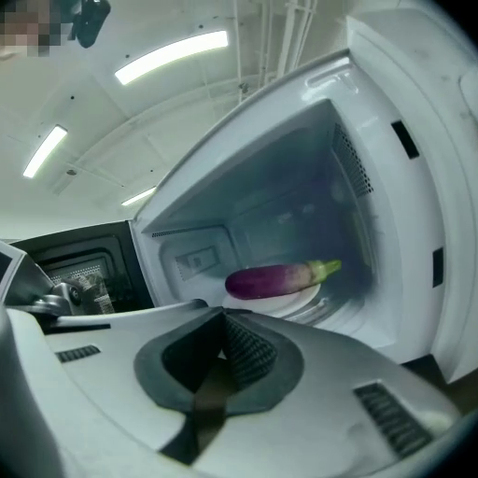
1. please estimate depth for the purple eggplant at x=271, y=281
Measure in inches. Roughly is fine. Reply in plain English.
From where the picture was taken, the purple eggplant at x=271, y=281 is about 7 in away.
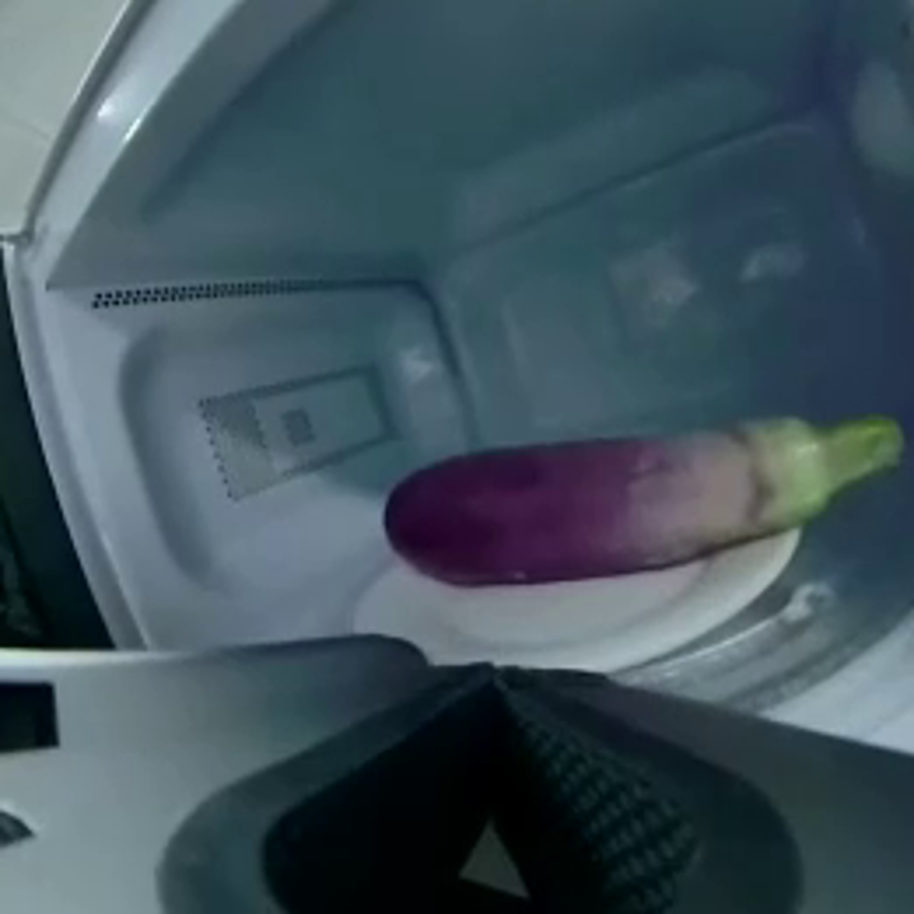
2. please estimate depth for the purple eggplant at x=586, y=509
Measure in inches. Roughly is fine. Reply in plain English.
From where the picture was taken, the purple eggplant at x=586, y=509 is about 6 in away.
